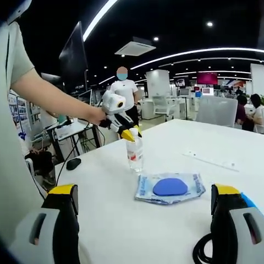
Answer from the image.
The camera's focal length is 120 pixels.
Operator: Say the depth of the spot at pixel (69, 51). Give it in metres. Return JSON.
Robot: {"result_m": 0.619}
Operator: For the log: distance between the spot at pixel (155, 174) and the spot at pixel (48, 98) in metres? Return JSON.
Robot: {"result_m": 0.468}
Operator: I'd like the distance from the camera to the spot at pixel (155, 174). Give it in metres. Return JSON.
Robot: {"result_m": 0.415}
Operator: So how far away from us is the spot at pixel (151, 77) in this picture in metres? Return JSON.
Robot: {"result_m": 4.716}
